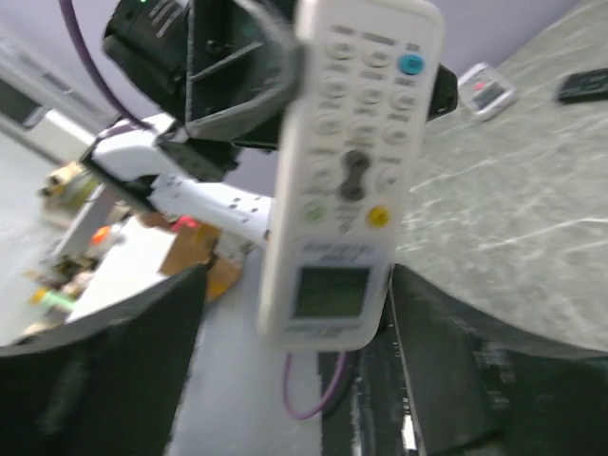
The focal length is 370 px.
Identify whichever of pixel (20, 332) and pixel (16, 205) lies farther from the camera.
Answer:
The farther one is pixel (16, 205).
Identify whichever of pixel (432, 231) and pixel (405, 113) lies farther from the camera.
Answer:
The farther one is pixel (432, 231).
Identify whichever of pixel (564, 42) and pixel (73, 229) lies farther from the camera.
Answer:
The farther one is pixel (73, 229).
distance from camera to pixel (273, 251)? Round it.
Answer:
0.13 metres, roughly.
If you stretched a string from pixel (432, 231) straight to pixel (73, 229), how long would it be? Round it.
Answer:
It comes to 0.74 metres.
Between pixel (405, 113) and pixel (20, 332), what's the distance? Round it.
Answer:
The distance is about 2.72 metres.
